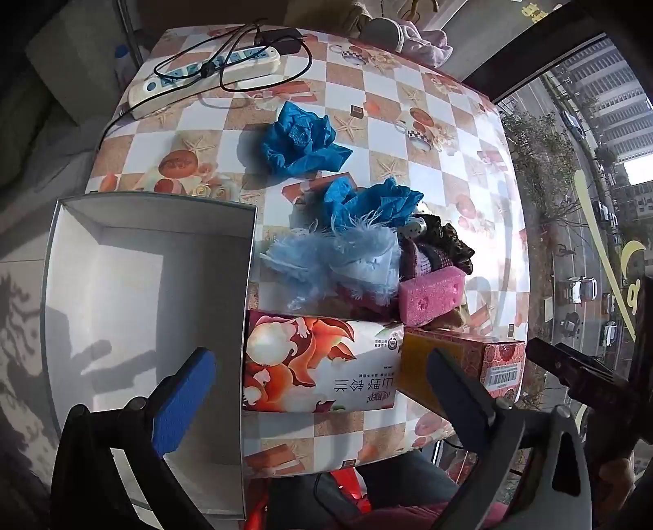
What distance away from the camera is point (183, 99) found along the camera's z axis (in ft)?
0.802

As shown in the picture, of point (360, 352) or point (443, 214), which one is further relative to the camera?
point (443, 214)

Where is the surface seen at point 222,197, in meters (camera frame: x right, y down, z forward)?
(-0.111, -0.092, 0.258)

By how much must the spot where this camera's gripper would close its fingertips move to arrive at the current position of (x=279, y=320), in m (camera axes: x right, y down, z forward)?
(-0.034, 0.001, 0.077)

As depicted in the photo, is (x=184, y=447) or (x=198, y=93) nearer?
(x=184, y=447)

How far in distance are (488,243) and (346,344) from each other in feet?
1.075

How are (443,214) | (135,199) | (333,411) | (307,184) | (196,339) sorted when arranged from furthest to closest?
(443,214)
(307,184)
(196,339)
(333,411)
(135,199)

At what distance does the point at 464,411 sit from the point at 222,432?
0.879ft

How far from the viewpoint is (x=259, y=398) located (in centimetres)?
19.5

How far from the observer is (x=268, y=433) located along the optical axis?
250mm

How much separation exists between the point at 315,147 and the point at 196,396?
0.858 ft

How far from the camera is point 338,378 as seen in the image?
21.2 centimetres

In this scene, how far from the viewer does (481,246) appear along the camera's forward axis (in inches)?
14.00

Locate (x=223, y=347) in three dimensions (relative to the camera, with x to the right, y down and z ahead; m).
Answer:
(-0.103, 0.074, 0.246)

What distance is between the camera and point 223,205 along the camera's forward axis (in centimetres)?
16.7

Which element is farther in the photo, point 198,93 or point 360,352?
point 198,93

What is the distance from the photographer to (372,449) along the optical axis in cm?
27.8

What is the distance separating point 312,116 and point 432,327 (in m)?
0.286

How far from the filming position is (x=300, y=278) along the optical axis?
236 mm

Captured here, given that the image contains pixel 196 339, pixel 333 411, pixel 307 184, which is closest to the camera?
pixel 333 411

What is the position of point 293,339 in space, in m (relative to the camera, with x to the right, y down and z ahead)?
(-0.022, 0.052, 0.206)

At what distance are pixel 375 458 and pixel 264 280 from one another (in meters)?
0.285

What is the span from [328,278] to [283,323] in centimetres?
5.9

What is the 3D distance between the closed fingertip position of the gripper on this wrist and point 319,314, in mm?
146

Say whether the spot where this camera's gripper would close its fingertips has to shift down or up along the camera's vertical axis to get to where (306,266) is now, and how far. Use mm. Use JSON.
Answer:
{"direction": "up", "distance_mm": 45}

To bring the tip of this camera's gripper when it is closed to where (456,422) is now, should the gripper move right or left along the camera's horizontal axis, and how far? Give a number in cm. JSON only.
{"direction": "right", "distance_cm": 5.3}

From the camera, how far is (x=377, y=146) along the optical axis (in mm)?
314
